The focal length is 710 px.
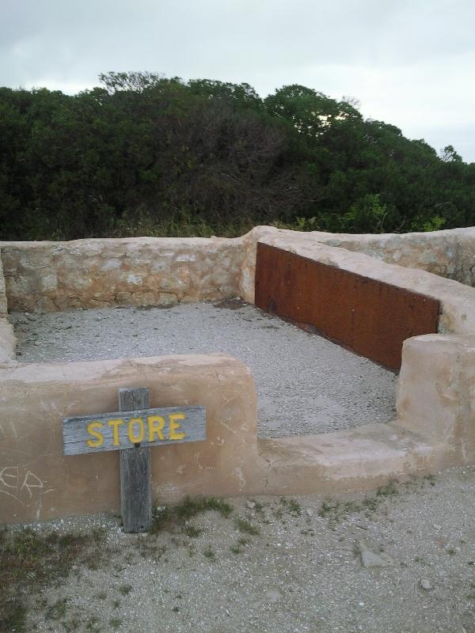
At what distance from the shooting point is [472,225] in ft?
41.2

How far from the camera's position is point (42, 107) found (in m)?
12.0

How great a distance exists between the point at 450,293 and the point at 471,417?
1.41 metres

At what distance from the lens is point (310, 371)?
17.9ft

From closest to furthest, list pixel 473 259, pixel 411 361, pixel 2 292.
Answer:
pixel 411 361 → pixel 2 292 → pixel 473 259

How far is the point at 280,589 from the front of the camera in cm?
299

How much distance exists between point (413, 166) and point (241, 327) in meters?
8.02

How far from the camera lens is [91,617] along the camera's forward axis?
2.74m

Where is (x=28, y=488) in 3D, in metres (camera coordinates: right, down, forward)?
(-0.92, 0.76, 3.15)

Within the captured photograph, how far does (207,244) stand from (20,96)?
704 centimetres

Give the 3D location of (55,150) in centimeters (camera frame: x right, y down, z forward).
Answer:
(-275, -250, 1074)

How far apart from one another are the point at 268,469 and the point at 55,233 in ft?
24.9

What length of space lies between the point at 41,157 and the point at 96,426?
28.3 feet

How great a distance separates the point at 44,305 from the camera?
6887 mm

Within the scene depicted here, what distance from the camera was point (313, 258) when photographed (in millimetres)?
6340

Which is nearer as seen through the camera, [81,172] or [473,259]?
[473,259]

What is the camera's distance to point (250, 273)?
7324mm

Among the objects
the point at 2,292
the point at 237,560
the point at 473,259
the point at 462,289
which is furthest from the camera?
the point at 473,259

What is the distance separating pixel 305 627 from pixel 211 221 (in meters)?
8.42

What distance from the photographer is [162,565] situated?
3.04 m

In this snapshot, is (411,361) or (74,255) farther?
(74,255)

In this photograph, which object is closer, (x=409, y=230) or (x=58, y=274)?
(x=58, y=274)

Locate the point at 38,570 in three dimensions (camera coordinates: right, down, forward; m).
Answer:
(-0.82, 1.05, 2.94)
